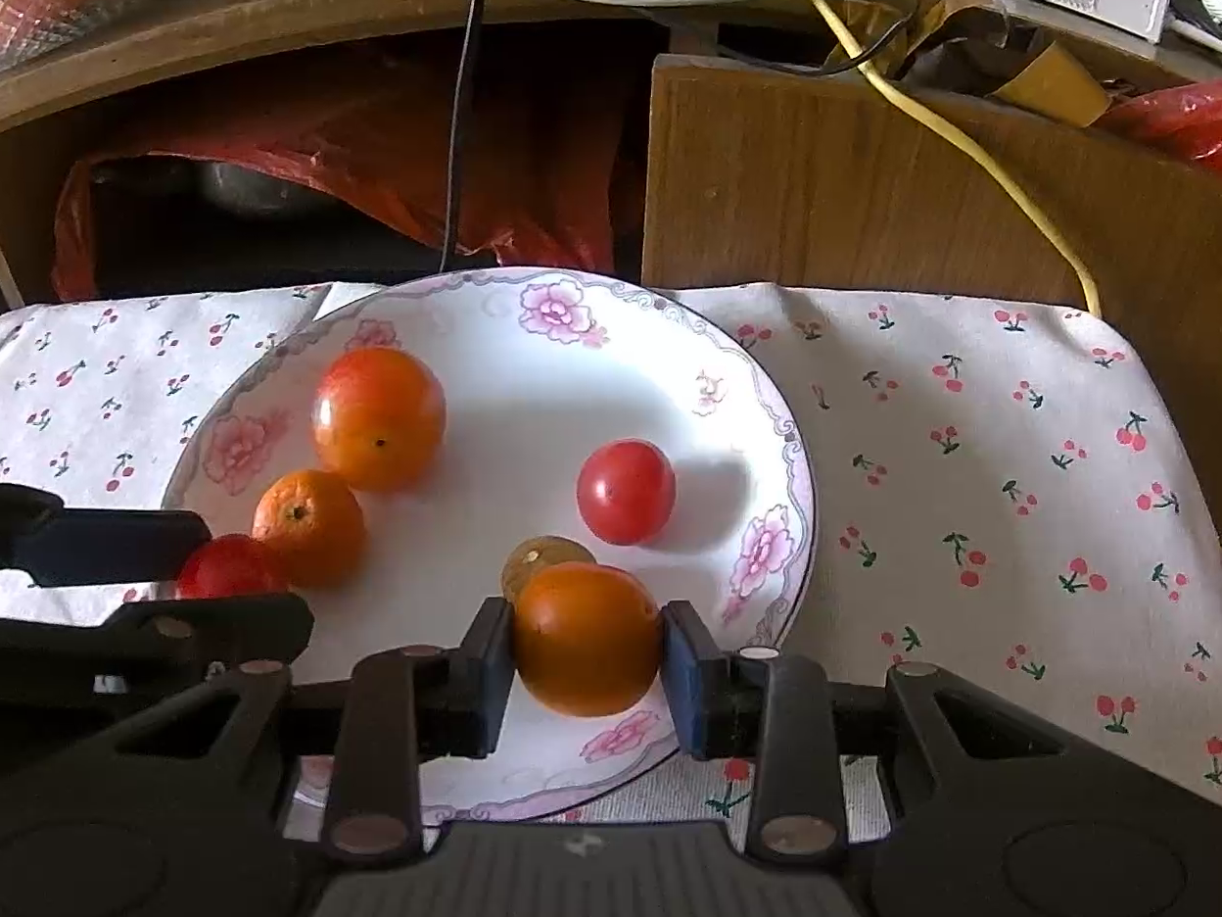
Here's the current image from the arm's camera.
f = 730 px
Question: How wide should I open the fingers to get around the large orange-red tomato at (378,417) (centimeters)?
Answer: 4.0 cm

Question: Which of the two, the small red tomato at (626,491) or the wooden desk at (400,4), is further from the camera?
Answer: The wooden desk

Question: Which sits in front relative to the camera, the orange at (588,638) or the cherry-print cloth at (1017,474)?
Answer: The orange

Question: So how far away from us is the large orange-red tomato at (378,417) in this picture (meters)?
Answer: 0.202 m

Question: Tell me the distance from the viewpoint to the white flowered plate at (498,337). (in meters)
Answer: 0.255 m

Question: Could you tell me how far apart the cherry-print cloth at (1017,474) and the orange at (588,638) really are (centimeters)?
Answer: 17.4 cm

